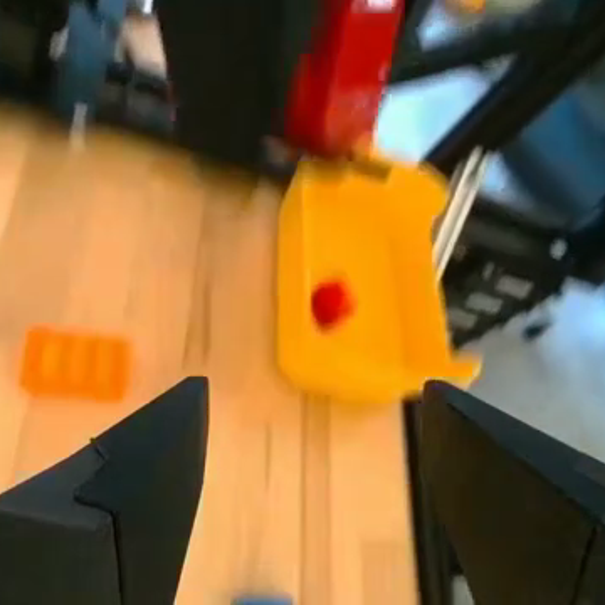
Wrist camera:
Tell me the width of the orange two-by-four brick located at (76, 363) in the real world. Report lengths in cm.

3.9 centimeters

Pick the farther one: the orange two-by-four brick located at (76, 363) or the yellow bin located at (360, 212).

the yellow bin

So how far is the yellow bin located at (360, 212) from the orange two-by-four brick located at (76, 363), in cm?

31.2 centimeters

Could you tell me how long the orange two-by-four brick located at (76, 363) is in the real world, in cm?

6.3 centimeters

